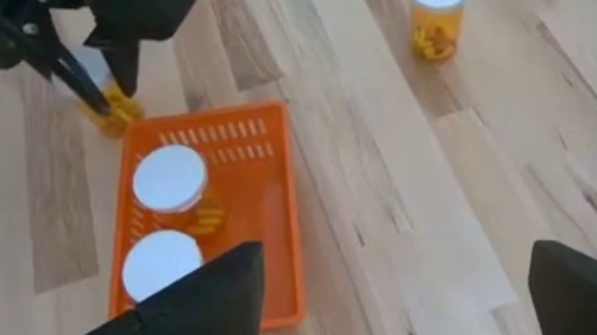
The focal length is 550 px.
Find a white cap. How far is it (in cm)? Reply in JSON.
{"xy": [163, 259], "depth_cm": 31.3}
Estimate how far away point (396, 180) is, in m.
0.403
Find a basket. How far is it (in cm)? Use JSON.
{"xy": [237, 136], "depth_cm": 39.2}
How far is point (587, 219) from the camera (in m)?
0.377
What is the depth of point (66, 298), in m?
0.378
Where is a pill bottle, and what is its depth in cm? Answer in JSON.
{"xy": [173, 192], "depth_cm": 33.3}
